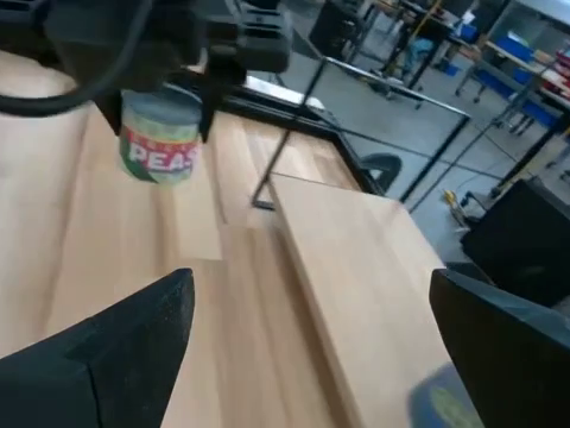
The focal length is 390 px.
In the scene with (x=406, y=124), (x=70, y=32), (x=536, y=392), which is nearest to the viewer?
(x=536, y=392)

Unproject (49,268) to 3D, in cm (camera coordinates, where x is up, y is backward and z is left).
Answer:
(-4.0, -28.4, 17.6)

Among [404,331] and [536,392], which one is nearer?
[536,392]

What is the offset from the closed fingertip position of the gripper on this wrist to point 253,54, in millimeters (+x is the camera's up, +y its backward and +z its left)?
(113, -117, 28)

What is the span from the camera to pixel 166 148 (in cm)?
28.2

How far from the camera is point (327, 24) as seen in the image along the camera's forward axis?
432.6 cm

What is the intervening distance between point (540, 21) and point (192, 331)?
5.593 m

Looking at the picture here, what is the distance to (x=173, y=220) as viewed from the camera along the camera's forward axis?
0.377 metres

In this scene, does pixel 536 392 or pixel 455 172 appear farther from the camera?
pixel 455 172

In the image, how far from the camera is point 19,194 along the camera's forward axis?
323 mm

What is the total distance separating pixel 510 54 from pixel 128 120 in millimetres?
5489

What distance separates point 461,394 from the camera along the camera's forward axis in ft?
0.762

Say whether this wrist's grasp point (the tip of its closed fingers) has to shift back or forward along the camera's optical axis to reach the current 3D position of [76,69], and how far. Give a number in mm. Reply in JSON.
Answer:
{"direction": "forward", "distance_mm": 75}

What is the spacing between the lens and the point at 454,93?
5080 millimetres

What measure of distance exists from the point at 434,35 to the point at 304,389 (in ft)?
13.377

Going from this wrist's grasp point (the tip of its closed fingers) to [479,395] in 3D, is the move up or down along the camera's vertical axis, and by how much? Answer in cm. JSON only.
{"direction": "down", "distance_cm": 2.1}

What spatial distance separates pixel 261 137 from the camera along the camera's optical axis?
0.590 meters

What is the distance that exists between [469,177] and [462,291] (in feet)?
12.692

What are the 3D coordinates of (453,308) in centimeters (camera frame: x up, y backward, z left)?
(-2.3, -9.5, -4.2)

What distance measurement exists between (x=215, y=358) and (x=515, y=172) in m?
3.105

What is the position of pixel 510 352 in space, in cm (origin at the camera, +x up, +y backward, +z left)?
(-2.7, -7.5, -4.4)

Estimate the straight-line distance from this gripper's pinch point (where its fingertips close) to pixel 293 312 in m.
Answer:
0.257

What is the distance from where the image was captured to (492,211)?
2314 millimetres

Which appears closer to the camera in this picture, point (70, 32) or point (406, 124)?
point (70, 32)

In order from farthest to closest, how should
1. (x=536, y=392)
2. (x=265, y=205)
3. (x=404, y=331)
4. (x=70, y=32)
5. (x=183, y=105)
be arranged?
(x=265, y=205) > (x=404, y=331) > (x=183, y=105) > (x=70, y=32) > (x=536, y=392)

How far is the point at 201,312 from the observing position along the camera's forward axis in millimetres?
313

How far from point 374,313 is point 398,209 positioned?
0.202 meters
